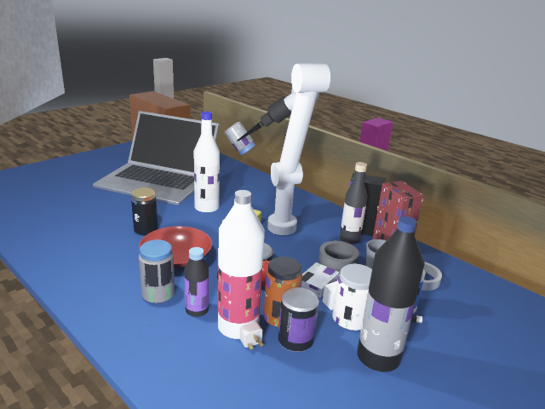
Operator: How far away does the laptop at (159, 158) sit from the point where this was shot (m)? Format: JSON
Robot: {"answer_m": 1.71}
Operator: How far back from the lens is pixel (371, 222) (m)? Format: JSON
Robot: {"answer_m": 1.37}
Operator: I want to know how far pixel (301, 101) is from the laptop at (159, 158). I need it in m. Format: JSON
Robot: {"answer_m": 0.76}
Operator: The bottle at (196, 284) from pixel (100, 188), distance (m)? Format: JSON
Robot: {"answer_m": 0.73}
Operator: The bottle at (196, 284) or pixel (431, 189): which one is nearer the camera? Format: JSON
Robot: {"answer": "bottle at (196, 284)"}
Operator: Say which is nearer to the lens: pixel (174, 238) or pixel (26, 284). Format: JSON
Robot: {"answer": "pixel (26, 284)"}
